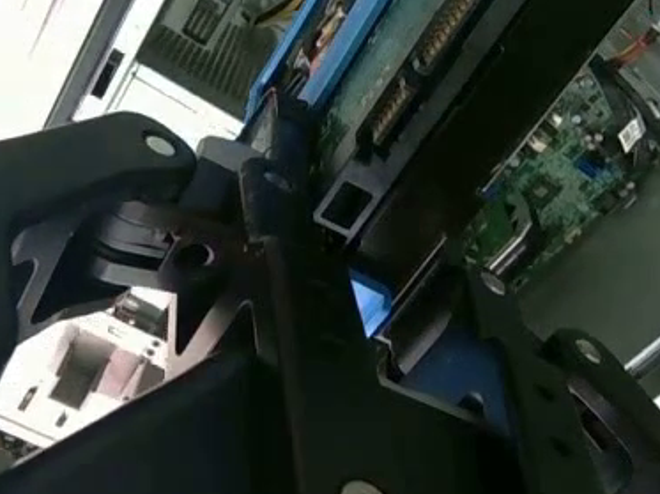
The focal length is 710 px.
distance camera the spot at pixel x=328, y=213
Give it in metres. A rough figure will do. 0.12 metres
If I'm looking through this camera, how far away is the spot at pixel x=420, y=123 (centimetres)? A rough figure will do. 12 centimetres
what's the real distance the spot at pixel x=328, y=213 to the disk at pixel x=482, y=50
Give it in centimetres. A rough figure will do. 4 centimetres
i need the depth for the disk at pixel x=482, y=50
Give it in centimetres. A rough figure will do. 11 centimetres
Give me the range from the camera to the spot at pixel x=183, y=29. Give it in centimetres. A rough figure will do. 37 centimetres
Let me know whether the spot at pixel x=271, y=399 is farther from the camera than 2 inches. Yep
